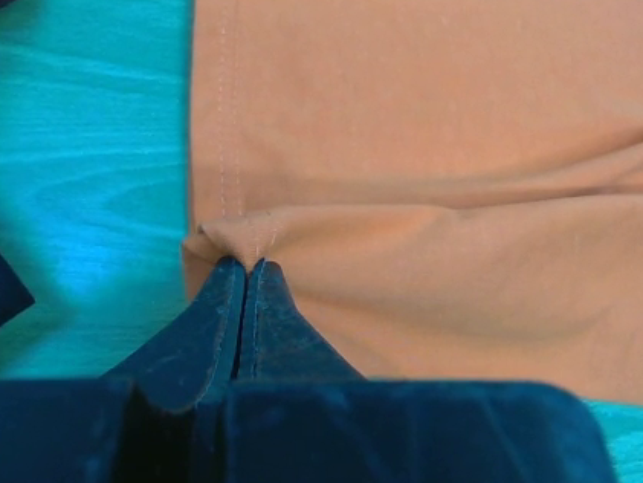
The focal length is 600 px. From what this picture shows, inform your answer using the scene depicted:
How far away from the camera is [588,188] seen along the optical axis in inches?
10.45

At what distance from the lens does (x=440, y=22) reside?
25.7cm

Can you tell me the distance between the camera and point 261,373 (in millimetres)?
79

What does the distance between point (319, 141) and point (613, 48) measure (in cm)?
15.6

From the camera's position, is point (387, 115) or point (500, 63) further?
point (500, 63)

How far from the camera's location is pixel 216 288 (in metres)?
0.119

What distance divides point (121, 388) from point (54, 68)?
0.646 feet

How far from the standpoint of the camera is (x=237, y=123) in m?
0.221

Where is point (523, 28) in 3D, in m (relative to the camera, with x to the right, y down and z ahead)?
(0.090, -0.096, 0.270)

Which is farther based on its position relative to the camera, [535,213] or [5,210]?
[535,213]

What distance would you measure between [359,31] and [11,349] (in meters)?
0.177

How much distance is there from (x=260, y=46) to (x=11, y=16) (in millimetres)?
91

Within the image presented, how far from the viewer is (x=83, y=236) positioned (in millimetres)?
198

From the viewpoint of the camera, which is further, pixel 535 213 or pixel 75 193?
pixel 535 213

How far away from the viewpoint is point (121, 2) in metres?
0.212

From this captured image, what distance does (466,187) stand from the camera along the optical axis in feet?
0.810

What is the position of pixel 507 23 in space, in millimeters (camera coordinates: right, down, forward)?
(83, -97, 268)

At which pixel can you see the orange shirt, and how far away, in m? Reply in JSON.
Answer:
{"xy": [425, 92], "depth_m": 0.249}
